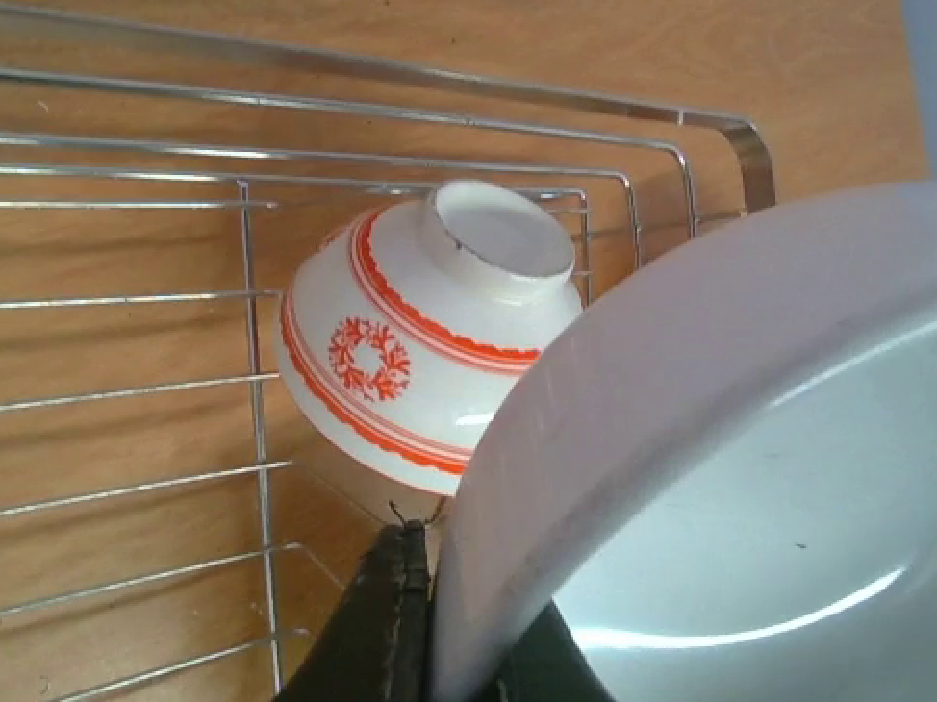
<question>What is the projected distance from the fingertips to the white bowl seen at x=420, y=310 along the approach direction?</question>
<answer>118 millimeters</answer>
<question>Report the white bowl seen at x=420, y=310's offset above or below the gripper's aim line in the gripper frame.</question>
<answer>23 millimeters down</answer>
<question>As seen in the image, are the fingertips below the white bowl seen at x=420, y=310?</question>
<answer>Yes</answer>
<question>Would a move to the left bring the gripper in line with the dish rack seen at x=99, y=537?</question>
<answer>Yes</answer>
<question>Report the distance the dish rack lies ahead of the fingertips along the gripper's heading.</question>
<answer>121 millimeters</answer>
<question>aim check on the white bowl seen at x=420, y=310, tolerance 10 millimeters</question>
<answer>No</answer>
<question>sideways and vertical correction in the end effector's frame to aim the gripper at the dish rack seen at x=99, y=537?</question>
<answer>120 millimeters left, 112 millimeters down</answer>
